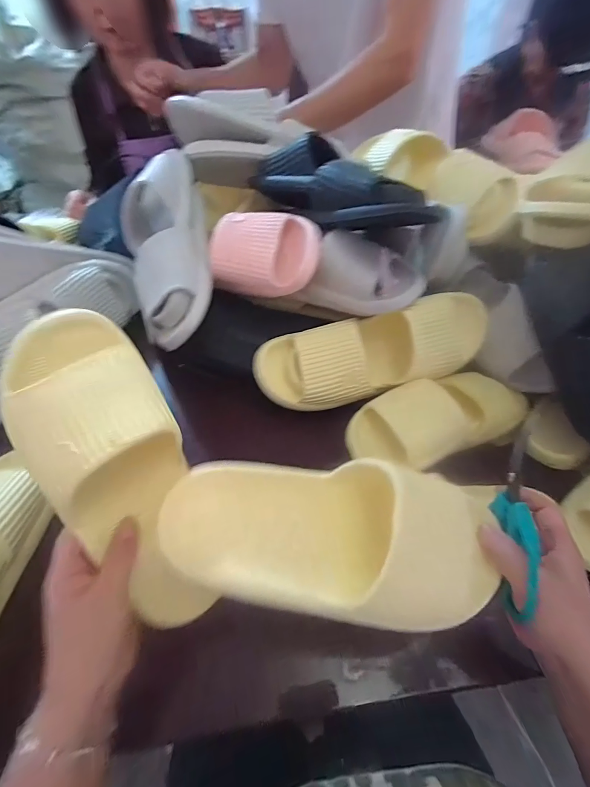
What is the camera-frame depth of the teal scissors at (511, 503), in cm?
29.0
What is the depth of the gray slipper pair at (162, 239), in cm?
48.6
